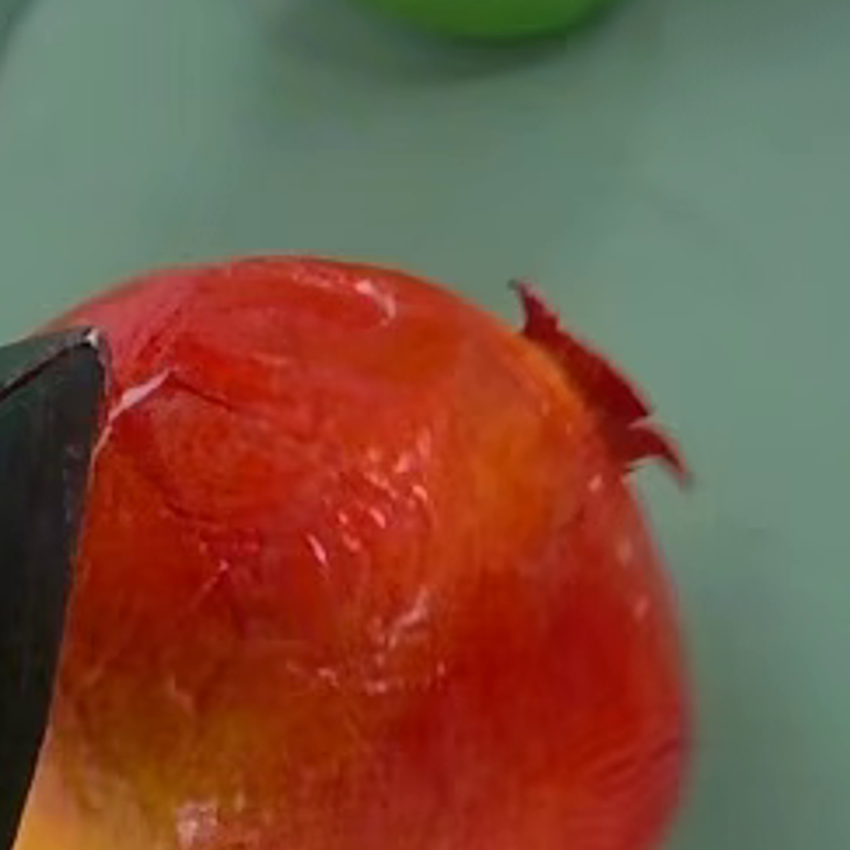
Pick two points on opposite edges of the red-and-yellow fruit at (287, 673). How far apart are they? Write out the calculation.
Actual size ≈ 4.9 cm
Opposite edges: (68, 647), (682, 720)
Apparent size = √((682 - 68)² + (720 - 647)²) = 618 px
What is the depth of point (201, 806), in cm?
9.8
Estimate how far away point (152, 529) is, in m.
0.104
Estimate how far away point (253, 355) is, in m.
0.114
